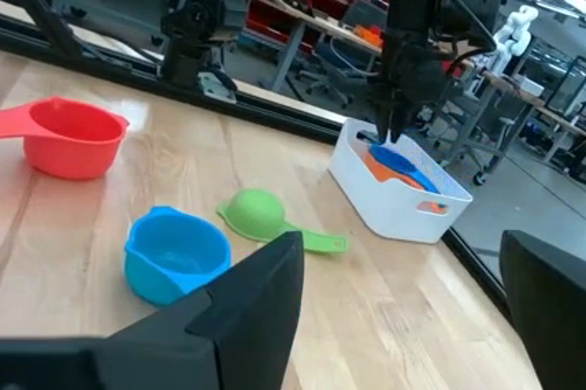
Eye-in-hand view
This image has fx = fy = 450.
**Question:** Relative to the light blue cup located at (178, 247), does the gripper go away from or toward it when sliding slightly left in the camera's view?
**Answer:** toward

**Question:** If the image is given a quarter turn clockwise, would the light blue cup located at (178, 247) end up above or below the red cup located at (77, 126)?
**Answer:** below

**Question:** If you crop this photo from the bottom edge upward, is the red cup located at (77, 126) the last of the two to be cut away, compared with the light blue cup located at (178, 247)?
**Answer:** yes

